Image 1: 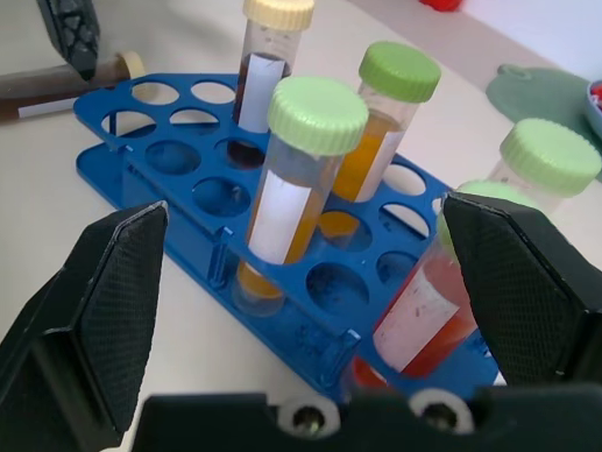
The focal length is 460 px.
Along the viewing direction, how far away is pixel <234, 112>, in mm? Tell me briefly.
260 mm from the camera.

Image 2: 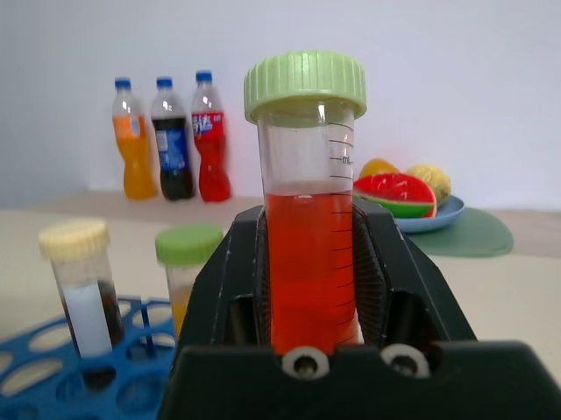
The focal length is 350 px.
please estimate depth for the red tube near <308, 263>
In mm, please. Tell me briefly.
Roughly 88 mm from the viewpoint.

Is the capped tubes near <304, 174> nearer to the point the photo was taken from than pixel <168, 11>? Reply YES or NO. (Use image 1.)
YES

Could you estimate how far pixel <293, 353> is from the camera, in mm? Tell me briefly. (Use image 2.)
60 mm from the camera.

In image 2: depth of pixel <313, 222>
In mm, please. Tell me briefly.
I'd say 87 mm.

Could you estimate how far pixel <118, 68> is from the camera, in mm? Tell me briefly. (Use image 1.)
I'd say 300 mm.

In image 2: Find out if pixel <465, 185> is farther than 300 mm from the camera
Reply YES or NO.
YES

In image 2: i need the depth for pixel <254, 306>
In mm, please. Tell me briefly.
Estimated at 66 mm.

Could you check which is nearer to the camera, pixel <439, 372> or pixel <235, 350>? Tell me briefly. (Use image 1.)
Pixel <439, 372> is in front.

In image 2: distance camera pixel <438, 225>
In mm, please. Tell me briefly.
About 462 mm from the camera.

